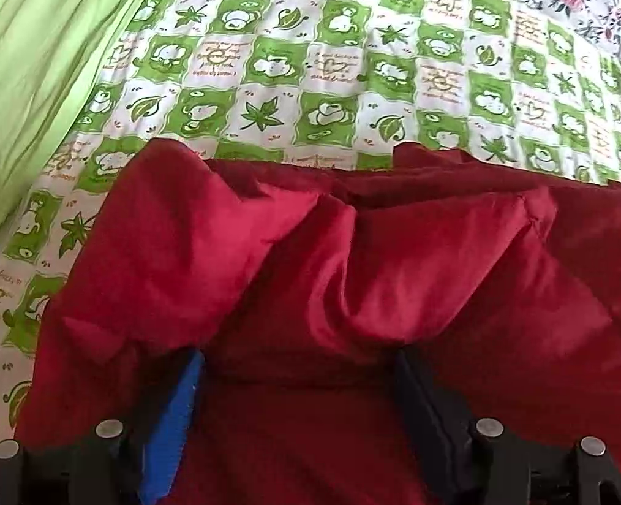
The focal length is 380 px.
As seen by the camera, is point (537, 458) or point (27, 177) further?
point (27, 177)

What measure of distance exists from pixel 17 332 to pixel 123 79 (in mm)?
181

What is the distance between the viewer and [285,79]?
0.233 metres

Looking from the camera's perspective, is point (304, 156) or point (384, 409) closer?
point (384, 409)

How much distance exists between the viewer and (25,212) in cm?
17.5

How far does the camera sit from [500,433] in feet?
0.226

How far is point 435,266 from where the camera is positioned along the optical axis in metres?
0.109

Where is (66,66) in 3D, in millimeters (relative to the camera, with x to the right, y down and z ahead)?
(-188, -146, 222)

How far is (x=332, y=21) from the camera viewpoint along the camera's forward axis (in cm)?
24.6

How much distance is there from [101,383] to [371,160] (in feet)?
0.600

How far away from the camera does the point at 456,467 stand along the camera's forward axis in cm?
6.5

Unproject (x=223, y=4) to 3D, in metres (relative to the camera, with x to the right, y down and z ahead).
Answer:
(-0.066, -0.194, 0.244)

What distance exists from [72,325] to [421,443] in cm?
10.2

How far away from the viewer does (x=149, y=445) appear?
0.067 meters

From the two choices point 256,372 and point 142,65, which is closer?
point 256,372

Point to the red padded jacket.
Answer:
[469, 297]

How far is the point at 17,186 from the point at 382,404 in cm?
23.6

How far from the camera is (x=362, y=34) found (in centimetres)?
25.0
